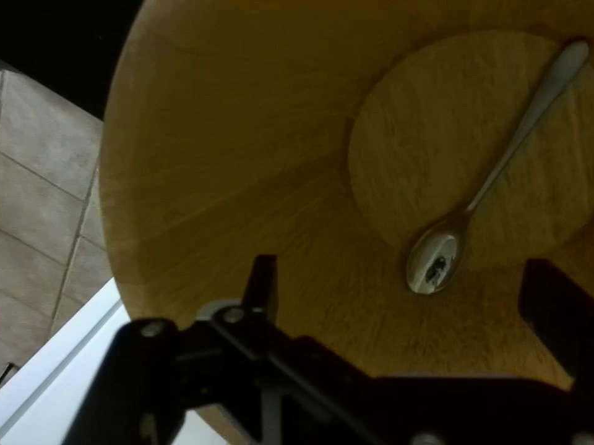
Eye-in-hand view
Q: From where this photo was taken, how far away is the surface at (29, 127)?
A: 51.6 inches
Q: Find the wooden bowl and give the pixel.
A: (204, 173)
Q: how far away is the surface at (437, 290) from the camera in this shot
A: 12.1 inches
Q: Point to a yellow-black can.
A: yellow-black can not visible
